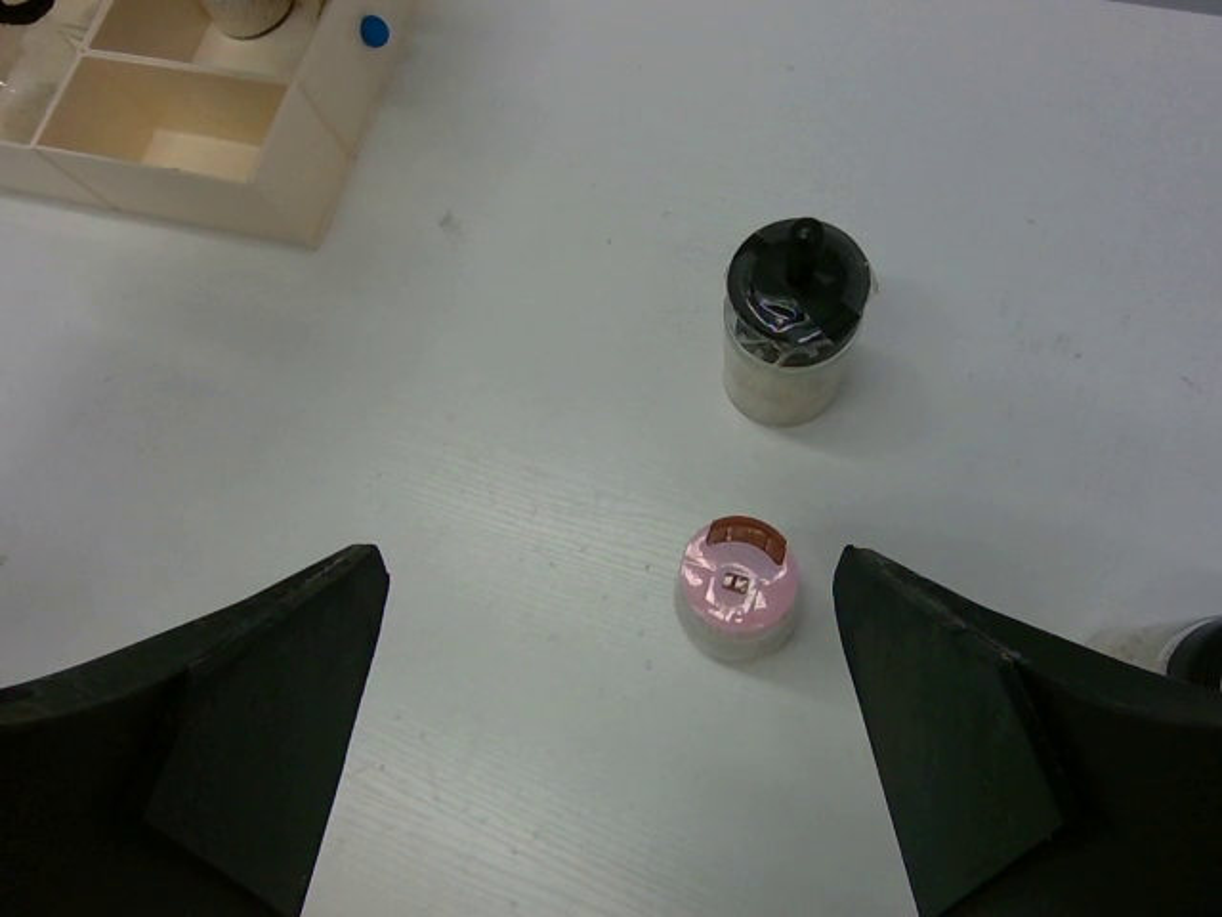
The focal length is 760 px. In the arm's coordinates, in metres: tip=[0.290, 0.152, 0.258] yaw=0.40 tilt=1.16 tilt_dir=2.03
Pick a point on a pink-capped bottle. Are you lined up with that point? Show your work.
Pink-capped bottle: at (739, 583)
Going straight down, the gripper lands at: (683, 639)
Gap right in the image ≈ 0.029 m
Gap up in the image ≈ 0.014 m
Image right, in the arm's axes = (cos(yaw), sin(yaw)) = (cos(0.40), sin(0.40)) = (0.921, 0.389)
Image up, in the arm's axes = (-sin(yaw), cos(yaw)) = (-0.389, 0.921)
Move = gap right · image right + gap up · image up = 0.029 · (0.921, 0.389) + 0.014 · (-0.389, 0.921) = (0.021, 0.024) m
Goal = tip + move = (0.290, 0.152) + (0.021, 0.024) = (0.311, 0.176) m
Distance to move = √(0.021² + 0.024²) = 0.032 m
Lined up (within 0.02 m)? 0.032 ≥ 0.02, so no
